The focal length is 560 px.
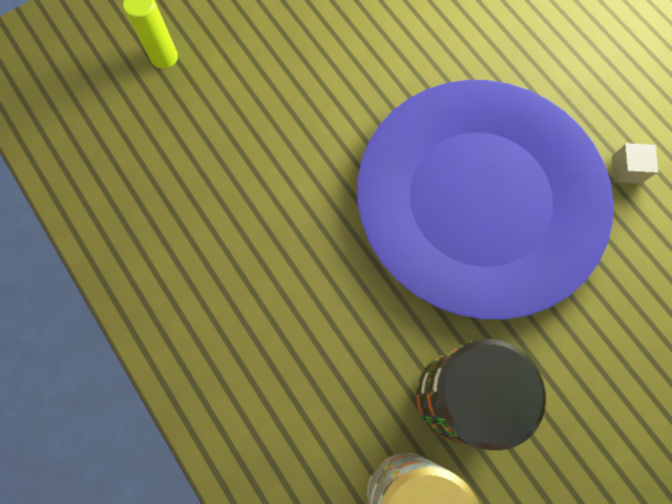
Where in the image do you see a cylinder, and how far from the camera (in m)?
[151,32], 0.513 m

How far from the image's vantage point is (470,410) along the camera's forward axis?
373mm

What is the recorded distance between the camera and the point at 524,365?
0.381m

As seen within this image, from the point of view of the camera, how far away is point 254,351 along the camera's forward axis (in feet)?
1.613

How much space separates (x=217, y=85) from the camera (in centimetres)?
56.2

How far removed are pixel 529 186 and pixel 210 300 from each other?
318mm

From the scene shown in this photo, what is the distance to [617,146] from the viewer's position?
547 mm

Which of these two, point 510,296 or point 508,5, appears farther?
point 508,5

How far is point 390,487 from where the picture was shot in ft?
1.156

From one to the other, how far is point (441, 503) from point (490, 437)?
55mm

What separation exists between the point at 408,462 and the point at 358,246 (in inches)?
7.89

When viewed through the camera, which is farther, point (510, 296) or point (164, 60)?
point (164, 60)

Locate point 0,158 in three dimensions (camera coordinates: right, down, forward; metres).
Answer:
(-0.856, -0.240, 1.419)

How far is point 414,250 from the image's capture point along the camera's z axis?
19.95 inches

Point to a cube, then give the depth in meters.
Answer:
(634, 163), 0.512 meters

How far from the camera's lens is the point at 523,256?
512 millimetres

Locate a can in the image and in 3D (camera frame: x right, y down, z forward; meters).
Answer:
(483, 395), at (0.100, 0.097, 0.376)

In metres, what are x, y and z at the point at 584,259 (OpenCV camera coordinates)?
(0.223, 0.007, 0.500)

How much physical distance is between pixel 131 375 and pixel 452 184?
34.0cm

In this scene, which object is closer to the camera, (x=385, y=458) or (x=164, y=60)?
(x=385, y=458)

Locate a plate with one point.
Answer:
[485,200]
